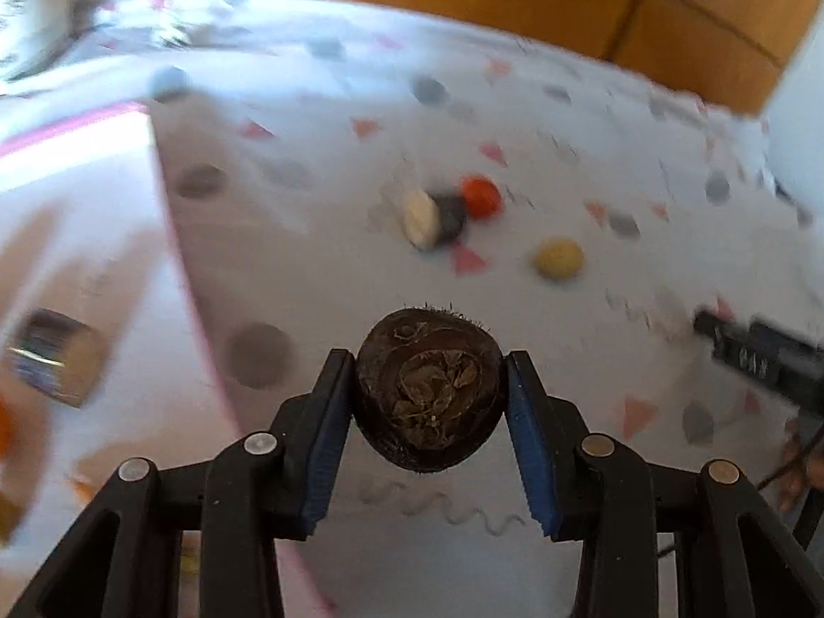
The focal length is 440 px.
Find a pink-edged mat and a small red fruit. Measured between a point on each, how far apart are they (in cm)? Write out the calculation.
Pink-edged mat: at (126, 213), depth ≈ 20.2 cm
Small red fruit: at (480, 196), depth ≈ 27.2 cm
Offset across the image ≈ 20.3 cm
Depth offset = 27.2 - 20.2 = 7.0 cm
Straight-line distance = sqrt(offset across the image^2 + depth offset^2) = sqrt(20.3^2 + 7.0^2) = 21.5 cm
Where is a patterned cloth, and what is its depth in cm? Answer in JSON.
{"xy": [360, 150], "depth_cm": 30.1}
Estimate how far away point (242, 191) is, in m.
0.24
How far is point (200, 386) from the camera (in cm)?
15.7
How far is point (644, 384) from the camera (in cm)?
22.2
